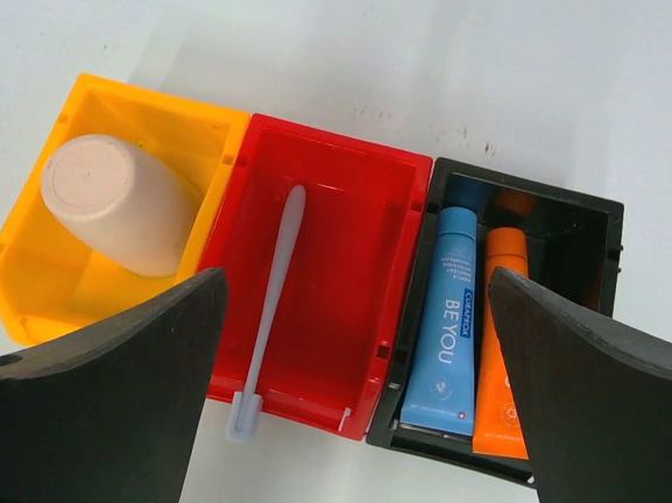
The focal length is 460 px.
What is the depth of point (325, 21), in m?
0.409
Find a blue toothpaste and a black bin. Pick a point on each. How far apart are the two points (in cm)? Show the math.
Blue toothpaste: pixel (439, 398), depth ≈ 27.9 cm
Black bin: pixel (571, 228), depth ≈ 30.9 cm
Offset in the image plane ≈ 14.1 cm
Depth offset = 30.9 - 27.9 = 3.0 cm
Distance = sqrt(offset in the image plane^2 + depth offset^2) = sqrt(14.1^2 + 3.0^2) = 14.4 cm
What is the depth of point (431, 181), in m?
0.285
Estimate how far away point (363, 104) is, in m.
0.386
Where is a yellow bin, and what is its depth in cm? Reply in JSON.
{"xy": [50, 287], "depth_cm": 30.8}
